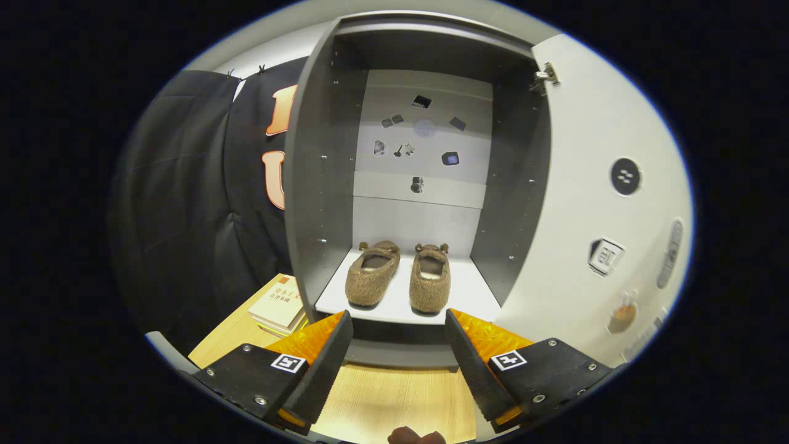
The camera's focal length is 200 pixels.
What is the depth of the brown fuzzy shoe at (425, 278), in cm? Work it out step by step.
True size ≈ 6.5 cm
Edges: (410, 278), (450, 278)
Size in the image = 450 − 410 = 40 px
Distance = focal length × true size ÷ size in the image = 200 × 6.5 ÷ 40 = 32.5 cm
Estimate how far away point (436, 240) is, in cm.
55.0
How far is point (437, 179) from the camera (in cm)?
49.3
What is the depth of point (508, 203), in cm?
35.9
